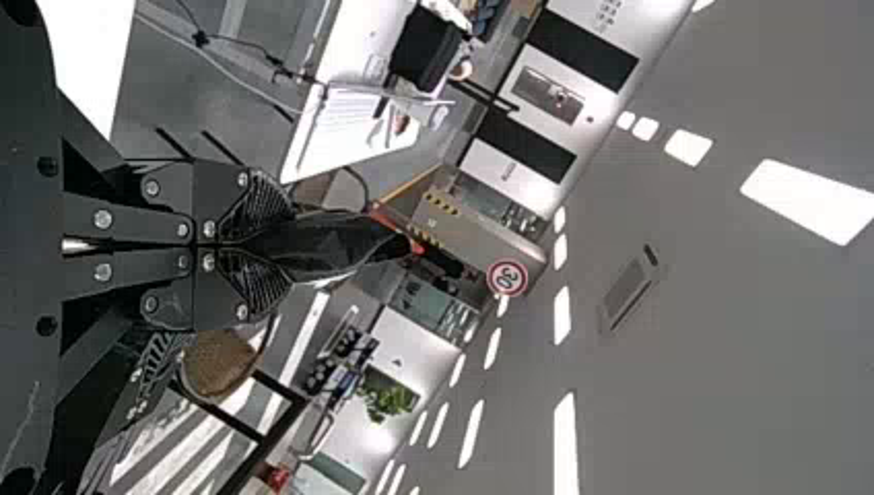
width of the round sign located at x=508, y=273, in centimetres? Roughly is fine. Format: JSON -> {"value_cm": 46}
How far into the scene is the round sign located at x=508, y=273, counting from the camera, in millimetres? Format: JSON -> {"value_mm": 5276}
